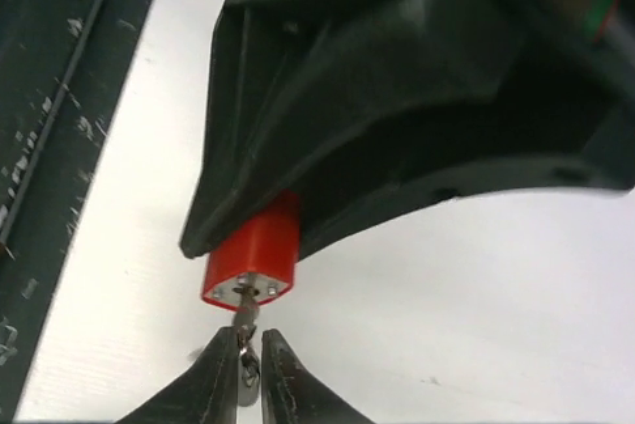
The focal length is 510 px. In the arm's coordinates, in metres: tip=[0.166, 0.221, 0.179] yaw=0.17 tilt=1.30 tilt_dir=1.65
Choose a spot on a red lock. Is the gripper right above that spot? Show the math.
Red lock: pixel (256, 258)
Where the gripper would land: (249, 342)
Offset right in the picture ~ -0.003 m
Offset up in the picture ~ 0.020 m
Picture right, in the arm's axes = (cos(yaw), sin(yaw)) = (cos(0.17), sin(0.17)) = (0.986, 0.169)
Picture up, in the arm's axes = (-sin(yaw), cos(yaw)) = (-0.169, 0.986)
Move = offset right * picture right + offset up * picture up = -0.003 * (0.986, 0.169) + 0.020 * (-0.169, 0.986) = (-0.006, 0.019) m
New position = tip + move = (0.166, 0.221) + (-0.006, 0.019) = (0.160, 0.240) m
Distance to move = sqrt((-0.006)**2 + 0.019**2) = 0.01992 m
Lined up (within 0.02 m)? 0.01992 < 0.02, so yes
